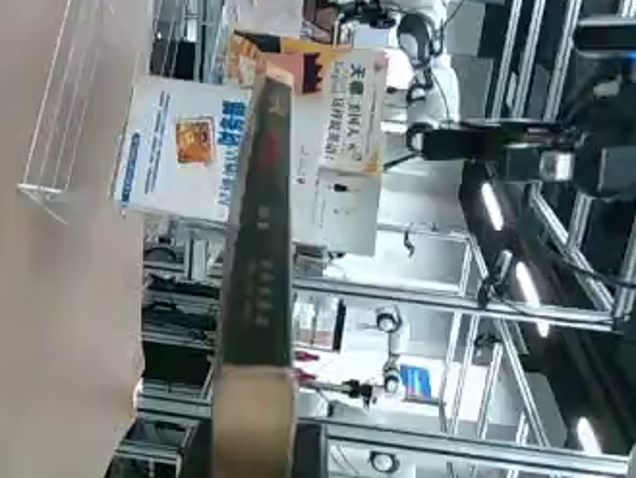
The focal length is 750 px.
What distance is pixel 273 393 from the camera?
0.12 meters

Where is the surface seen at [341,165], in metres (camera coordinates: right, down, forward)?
(0.029, -0.096, 0.975)

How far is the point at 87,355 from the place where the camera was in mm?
1140

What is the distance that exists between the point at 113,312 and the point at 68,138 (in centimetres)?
39.5

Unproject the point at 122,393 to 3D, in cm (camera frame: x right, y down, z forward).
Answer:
(-35.9, 28.3, 137.7)

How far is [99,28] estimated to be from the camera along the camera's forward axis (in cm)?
99.6

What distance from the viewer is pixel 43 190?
87.9cm

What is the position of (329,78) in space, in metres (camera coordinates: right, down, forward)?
(0.015, -0.214, 0.994)

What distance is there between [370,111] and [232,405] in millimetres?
903

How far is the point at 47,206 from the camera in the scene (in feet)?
2.97

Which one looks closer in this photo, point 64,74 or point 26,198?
point 26,198

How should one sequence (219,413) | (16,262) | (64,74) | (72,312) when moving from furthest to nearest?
(72,312) > (64,74) > (16,262) > (219,413)

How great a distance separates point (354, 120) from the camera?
990mm

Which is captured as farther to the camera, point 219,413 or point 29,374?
point 29,374

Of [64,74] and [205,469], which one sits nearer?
[205,469]

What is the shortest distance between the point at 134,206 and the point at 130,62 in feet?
1.19

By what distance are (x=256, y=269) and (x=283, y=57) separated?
879 millimetres

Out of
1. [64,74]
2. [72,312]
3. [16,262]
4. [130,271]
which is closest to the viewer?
[16,262]

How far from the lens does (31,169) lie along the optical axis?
84.5 cm

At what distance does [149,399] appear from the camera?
4.872ft

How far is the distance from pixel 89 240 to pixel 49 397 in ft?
0.74

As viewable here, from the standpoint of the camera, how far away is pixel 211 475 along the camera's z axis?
0.12 meters

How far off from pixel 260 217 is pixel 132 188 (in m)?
0.76
